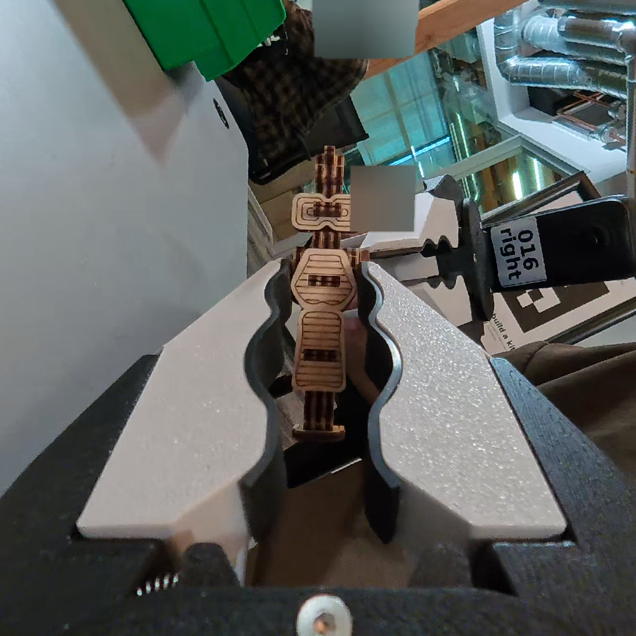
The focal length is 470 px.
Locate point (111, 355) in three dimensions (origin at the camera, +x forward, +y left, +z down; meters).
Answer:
(0.155, 0.066, 0.012)

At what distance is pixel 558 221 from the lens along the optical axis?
26.1 cm

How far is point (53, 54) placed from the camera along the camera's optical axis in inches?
7.90

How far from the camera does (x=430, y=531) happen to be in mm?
68

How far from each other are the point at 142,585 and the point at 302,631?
0.071ft

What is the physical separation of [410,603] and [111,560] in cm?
3.8

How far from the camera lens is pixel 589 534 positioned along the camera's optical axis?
6.3 centimetres

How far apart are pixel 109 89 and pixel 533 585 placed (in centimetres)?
27.4

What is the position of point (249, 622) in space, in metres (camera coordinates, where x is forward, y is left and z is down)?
(0.051, 0.007, 0.033)

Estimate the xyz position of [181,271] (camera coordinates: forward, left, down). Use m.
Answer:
(0.238, 0.068, -0.023)

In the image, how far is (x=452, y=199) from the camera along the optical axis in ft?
0.775

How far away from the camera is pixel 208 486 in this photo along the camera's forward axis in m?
0.070

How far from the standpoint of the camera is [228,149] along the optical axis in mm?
479

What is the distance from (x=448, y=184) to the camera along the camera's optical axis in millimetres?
232

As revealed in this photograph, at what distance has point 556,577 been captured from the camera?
2.29 inches
